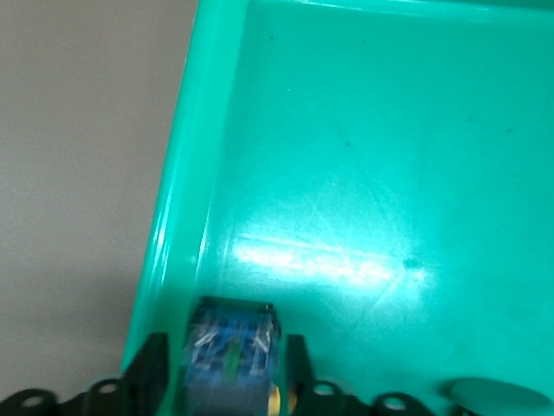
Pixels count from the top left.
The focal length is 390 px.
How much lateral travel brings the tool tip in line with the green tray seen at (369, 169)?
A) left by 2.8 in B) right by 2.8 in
B)
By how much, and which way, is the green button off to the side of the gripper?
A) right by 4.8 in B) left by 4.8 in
A)
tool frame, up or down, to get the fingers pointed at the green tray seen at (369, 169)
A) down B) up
B)
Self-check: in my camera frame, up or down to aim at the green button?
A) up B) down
B)
